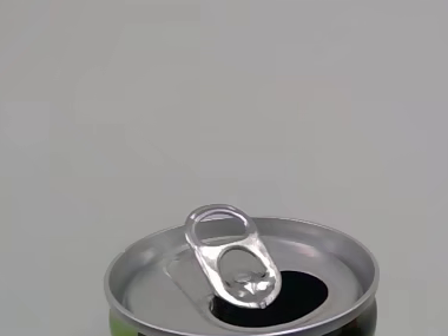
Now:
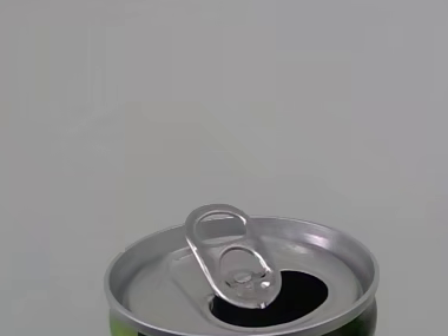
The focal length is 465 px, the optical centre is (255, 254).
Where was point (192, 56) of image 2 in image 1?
[204, 176]
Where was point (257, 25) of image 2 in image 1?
[242, 171]
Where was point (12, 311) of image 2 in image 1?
[44, 291]
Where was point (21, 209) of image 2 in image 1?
[77, 230]
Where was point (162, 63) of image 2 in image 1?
[187, 174]
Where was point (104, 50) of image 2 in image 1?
[158, 159]
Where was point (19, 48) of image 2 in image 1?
[112, 145]
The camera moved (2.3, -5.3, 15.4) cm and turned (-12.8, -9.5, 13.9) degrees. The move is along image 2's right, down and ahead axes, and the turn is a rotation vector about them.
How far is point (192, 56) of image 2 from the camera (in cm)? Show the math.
Same point in image 1: (204, 176)
Lens distortion: small
Without the rotation = (204, 176) rotated by (12.8, 9.5, -13.9) degrees = (249, 71)
Parallax in x = 249 - 192 = 57 px
Pixels from centre = 249 - 255 = -6 px
Depth = (focal length · move right - pixels from centre · move ahead) / parallax = (465 · 2.3 - (-6) · 15.4) / 57 = (1069.5 - (-92.4)) / 57 = 1161.9 / 57 = 20.4 cm
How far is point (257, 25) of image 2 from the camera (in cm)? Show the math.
Same point in image 1: (242, 171)
Lens distortion: small
Without the rotation = (242, 171) rotated by (12.8, 9.5, -13.9) degrees = (286, 54)
Parallax in x = 286 - 257 = 29 px
Pixels from centre = 286 - 255 = 31 px
Depth = (focal length · move right - pixels from centre · move ahead) / parallax = (465 · 2.3 - 31 · 15.4) / 29 = (1069.5 - 477.4) / 29 = 592.1 / 29 = 20.4 cm
